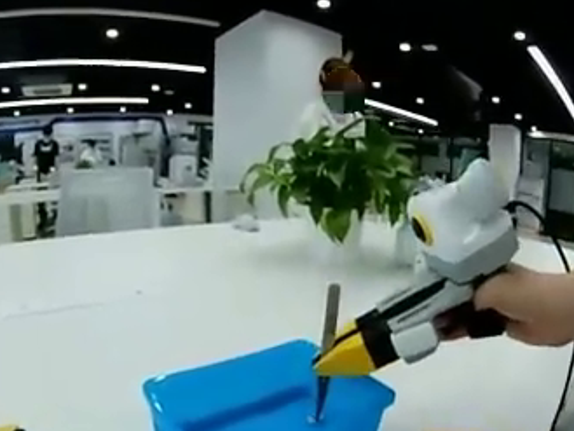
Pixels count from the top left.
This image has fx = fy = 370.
Relative to the camera, point column 88, row 201 is deeper than point column 20, row 255 by 76.0 centimeters.
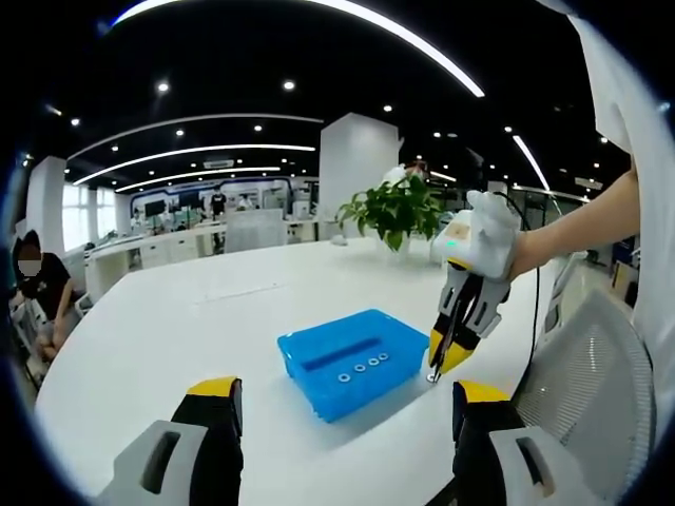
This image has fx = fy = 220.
Relative to the camera, point column 197, row 199 is deeper than point column 355, row 133 by 128.1 centimeters.
